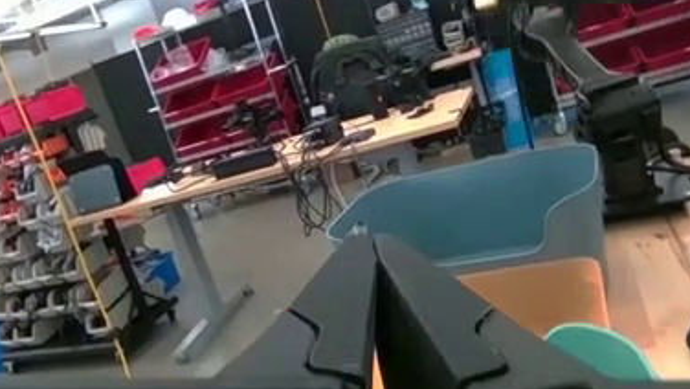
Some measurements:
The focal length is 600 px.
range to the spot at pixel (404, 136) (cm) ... 209
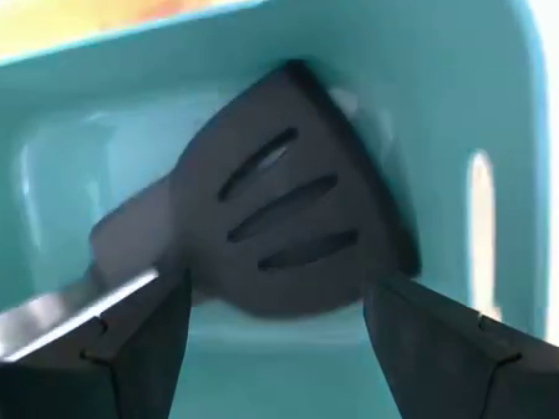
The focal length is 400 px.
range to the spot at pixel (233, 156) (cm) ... 20
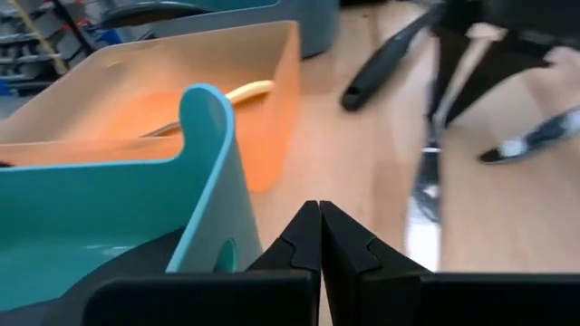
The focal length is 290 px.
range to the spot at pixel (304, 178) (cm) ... 24
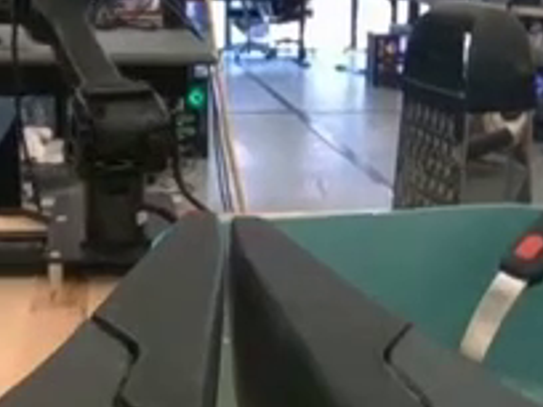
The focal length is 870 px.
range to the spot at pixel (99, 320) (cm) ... 8
